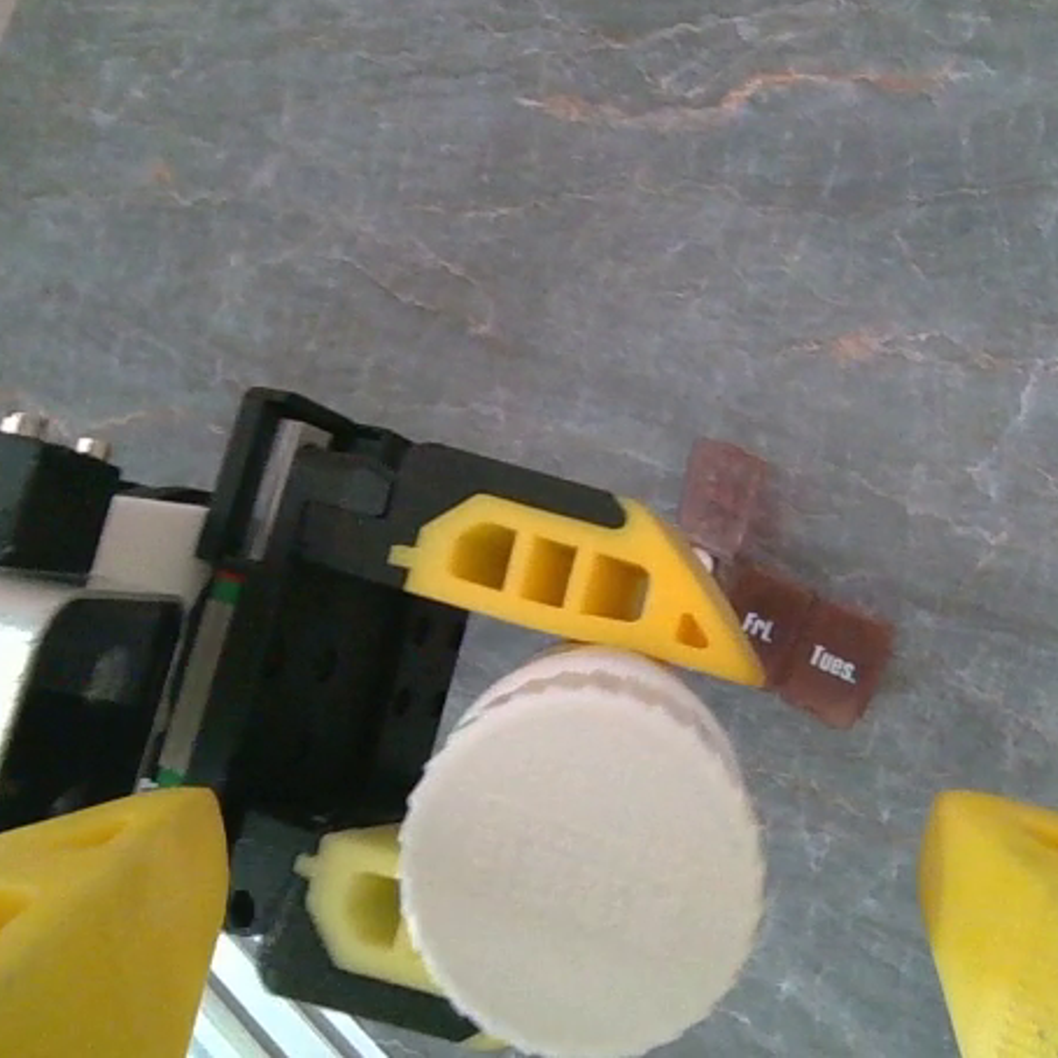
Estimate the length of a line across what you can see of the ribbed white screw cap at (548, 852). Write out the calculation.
Real size ≈ 3.9 cm
Edges: (399, 852), (763, 852)
Size in the image = 763 - 399 = 364 px
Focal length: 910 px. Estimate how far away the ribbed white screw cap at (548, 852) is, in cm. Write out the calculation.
Depth = focal length * real size / size in the image = 910 * 3.9 / 364 = 9.8 cm
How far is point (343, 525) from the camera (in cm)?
15.5
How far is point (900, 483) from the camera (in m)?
0.327
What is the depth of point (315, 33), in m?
0.450
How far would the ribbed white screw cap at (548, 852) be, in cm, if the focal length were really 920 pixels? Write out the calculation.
Depth = focal length * real size / size in the image = 920 * 3.9 / 364 = 9.9 cm
